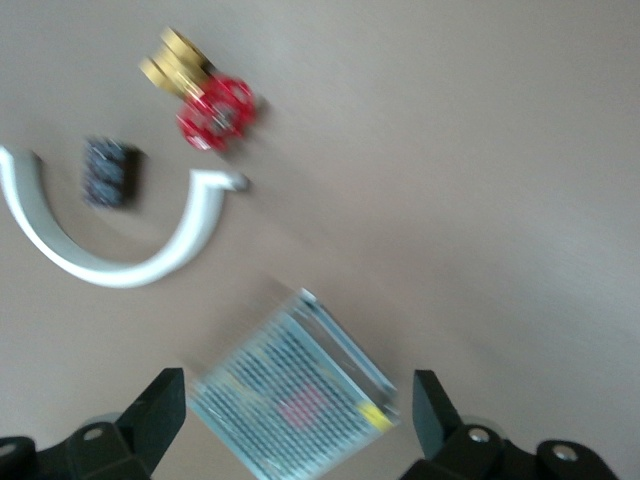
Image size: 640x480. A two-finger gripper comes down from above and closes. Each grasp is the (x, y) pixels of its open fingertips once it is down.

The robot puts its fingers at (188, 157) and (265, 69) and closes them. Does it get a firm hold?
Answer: Yes

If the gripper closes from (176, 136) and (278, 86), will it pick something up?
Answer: Yes

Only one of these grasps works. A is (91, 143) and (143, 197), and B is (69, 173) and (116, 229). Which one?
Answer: A

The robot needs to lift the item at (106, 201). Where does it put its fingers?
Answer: [[109, 228], [134, 116]]

